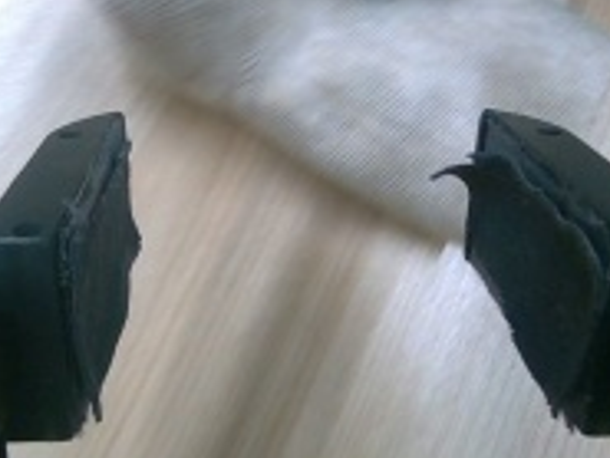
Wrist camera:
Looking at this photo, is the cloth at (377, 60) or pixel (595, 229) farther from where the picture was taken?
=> The cloth at (377, 60)
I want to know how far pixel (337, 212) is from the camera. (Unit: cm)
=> 13.9 cm
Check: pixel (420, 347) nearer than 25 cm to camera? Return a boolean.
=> True
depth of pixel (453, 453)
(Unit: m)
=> 0.135 m
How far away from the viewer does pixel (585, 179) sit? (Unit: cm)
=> 7.6 cm
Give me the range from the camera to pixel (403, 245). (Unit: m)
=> 0.139 m
